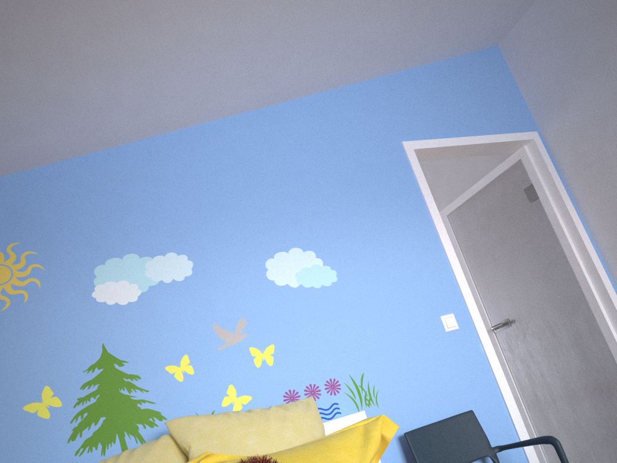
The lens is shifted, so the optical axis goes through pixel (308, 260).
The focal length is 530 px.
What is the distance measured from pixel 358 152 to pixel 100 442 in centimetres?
186

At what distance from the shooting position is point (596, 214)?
10.3 ft

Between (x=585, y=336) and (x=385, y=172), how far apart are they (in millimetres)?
1599

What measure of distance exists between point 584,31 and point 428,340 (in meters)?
2.02

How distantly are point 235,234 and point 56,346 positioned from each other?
2.86 feet

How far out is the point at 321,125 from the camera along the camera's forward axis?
286cm

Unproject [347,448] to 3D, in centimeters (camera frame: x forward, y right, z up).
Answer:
(157, 11, -55)

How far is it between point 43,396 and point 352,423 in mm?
1186

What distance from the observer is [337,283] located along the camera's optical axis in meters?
2.52

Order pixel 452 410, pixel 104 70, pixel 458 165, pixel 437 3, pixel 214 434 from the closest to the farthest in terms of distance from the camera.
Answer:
pixel 214 434, pixel 104 70, pixel 452 410, pixel 437 3, pixel 458 165

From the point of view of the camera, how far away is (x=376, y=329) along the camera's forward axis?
249 centimetres

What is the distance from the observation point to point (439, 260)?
2770 millimetres

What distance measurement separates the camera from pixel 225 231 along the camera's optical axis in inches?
95.8

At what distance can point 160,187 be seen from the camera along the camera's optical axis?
2.41 meters

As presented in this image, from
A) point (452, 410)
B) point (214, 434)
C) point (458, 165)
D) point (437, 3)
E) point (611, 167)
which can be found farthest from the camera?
point (458, 165)

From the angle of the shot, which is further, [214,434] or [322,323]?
[322,323]

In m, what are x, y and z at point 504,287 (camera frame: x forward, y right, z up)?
(3.72, 1.37, -0.18)

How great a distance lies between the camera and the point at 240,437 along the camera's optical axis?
1.77m

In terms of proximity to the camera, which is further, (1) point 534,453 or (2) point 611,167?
(2) point 611,167

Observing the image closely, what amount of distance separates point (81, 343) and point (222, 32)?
133 centimetres

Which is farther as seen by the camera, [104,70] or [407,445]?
[407,445]

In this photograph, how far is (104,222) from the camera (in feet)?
7.44

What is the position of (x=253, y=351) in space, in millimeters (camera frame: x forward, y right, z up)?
(2263, -231, -385)
